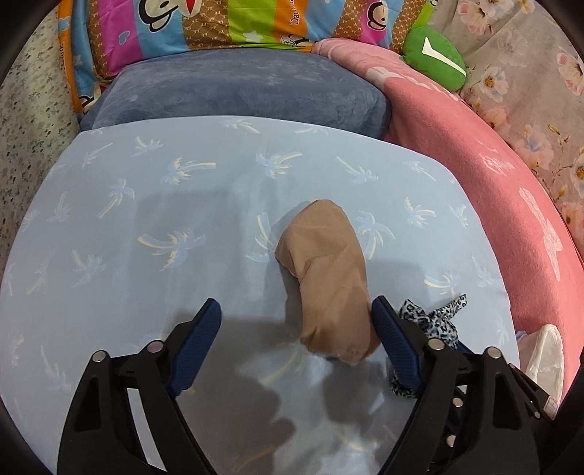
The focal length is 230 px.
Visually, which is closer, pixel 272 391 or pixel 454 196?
pixel 272 391

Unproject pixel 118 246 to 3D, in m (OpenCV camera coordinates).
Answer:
(-0.148, 0.006, 0.142)

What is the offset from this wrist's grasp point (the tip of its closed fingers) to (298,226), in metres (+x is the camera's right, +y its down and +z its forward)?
(0.001, -0.042, 0.006)

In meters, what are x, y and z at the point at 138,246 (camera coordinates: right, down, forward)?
(-0.127, 0.006, 0.147)

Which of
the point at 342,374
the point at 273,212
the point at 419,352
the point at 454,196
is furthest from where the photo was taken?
the point at 454,196

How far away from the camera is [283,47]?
577 millimetres

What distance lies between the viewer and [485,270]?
0.21m

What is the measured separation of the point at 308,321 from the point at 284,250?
1.86 inches

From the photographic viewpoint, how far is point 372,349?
0.11 meters

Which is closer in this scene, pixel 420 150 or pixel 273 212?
pixel 273 212

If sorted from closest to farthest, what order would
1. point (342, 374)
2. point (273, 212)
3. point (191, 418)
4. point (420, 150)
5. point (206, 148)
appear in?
point (191, 418) → point (342, 374) → point (273, 212) → point (206, 148) → point (420, 150)

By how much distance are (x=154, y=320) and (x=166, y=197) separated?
10.8 centimetres

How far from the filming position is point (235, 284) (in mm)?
149

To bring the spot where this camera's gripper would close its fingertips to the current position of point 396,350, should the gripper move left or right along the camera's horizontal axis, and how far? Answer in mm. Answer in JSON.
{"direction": "right", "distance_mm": 43}

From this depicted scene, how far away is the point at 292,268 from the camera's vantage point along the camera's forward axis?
0.443 ft

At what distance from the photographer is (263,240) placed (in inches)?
6.74

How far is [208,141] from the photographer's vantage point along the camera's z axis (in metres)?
0.22

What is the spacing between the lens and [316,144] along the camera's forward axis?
251 millimetres

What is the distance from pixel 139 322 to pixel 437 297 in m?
0.25

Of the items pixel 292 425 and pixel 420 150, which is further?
pixel 420 150

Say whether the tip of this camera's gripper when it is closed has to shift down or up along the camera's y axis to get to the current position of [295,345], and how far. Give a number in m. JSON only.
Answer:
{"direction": "down", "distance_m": 0.035}

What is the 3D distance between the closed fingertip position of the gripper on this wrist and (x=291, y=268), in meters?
0.02

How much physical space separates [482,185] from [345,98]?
1.189 ft

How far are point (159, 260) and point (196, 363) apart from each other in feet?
0.32

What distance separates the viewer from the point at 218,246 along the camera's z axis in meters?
0.16

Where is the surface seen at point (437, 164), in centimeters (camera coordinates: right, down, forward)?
(24.0, -12.8, 31.4)

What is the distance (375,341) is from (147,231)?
183 mm
